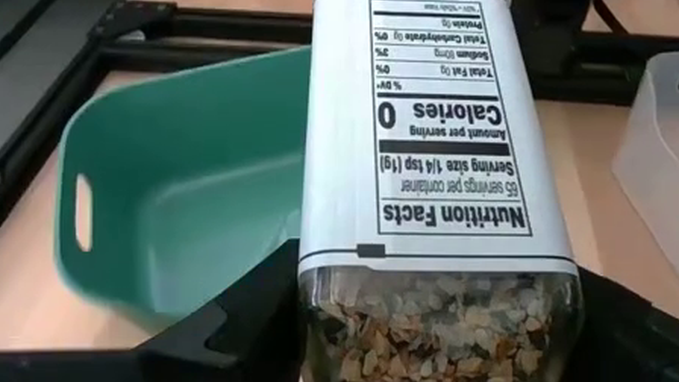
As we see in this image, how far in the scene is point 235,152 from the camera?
1.120ft

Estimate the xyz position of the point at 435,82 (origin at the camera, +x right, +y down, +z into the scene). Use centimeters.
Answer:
(1.7, -1.9, 8.7)

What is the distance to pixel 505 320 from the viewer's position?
0.07 metres

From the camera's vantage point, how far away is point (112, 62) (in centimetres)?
42.4

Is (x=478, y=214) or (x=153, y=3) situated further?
(x=153, y=3)

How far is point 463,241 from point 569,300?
17mm

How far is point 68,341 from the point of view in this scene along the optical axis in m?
0.27

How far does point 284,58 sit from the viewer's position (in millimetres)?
314

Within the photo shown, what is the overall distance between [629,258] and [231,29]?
0.37 m

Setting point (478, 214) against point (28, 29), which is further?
point (28, 29)

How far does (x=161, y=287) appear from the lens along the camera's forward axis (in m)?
0.29

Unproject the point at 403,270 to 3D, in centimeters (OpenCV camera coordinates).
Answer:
(0.9, 1.1, 7.1)

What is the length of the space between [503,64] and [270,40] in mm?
391

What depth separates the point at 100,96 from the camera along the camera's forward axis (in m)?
0.28

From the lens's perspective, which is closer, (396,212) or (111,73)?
(396,212)

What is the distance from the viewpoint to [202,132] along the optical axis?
32.5cm

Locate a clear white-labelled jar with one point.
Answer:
[437,188]

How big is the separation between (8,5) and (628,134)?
281.8 cm
